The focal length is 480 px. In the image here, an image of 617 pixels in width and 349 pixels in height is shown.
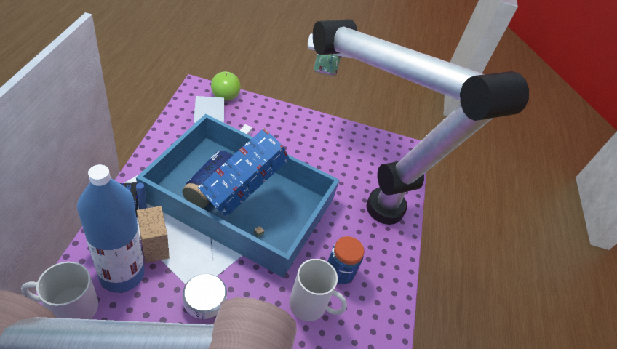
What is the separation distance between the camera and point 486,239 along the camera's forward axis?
238.8 cm

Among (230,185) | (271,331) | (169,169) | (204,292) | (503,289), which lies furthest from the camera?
(503,289)

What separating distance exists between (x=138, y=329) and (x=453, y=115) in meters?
0.623

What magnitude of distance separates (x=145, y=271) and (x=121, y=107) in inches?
70.49

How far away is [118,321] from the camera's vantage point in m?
0.567

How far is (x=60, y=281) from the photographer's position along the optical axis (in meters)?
0.901

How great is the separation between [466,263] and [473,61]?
3.759 feet

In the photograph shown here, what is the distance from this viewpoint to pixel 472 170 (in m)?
2.706

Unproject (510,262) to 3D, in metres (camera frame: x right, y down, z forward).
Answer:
(0.973, 0.426, 2.318)

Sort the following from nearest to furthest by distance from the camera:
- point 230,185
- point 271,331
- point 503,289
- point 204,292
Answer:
1. point 271,331
2. point 204,292
3. point 230,185
4. point 503,289

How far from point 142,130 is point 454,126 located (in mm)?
1962

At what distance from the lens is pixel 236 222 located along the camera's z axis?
110.0cm

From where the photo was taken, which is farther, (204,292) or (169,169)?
(169,169)

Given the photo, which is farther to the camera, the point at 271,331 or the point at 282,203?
the point at 282,203

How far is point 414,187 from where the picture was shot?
1.099 metres

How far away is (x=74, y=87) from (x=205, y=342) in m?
1.119

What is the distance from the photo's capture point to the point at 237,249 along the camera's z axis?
41.05 inches

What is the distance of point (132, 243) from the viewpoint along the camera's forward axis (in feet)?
2.819

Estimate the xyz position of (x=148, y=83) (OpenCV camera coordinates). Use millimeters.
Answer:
(-903, -512, 2718)

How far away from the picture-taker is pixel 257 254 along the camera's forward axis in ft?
3.331

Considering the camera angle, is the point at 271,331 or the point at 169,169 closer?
the point at 271,331

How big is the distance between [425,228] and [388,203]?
1.295m

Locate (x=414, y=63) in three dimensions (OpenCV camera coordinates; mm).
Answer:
(197, -207, 895)
